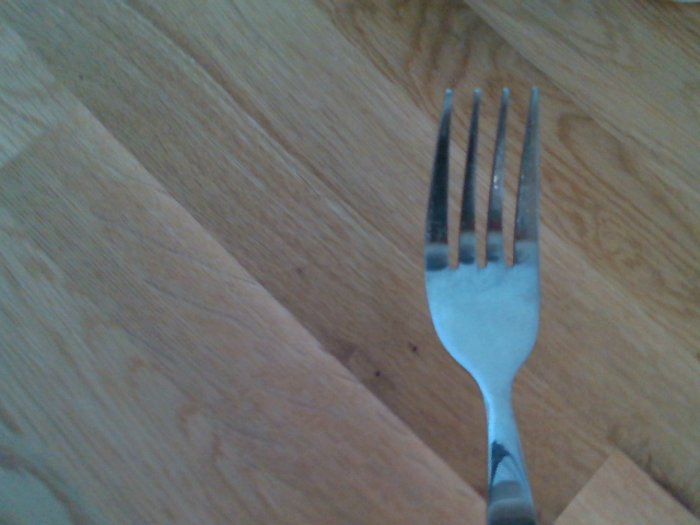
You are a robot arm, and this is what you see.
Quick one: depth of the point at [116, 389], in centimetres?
About 25.4 centimetres from the camera.
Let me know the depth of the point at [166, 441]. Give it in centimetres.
It's about 25.1 centimetres away.
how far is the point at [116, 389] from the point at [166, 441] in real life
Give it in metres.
0.028 metres
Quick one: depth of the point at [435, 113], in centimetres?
Somewhere near 28.2 centimetres.
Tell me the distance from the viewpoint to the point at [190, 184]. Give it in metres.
About 0.272 metres from the camera.
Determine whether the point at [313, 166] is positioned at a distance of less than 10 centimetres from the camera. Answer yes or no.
no
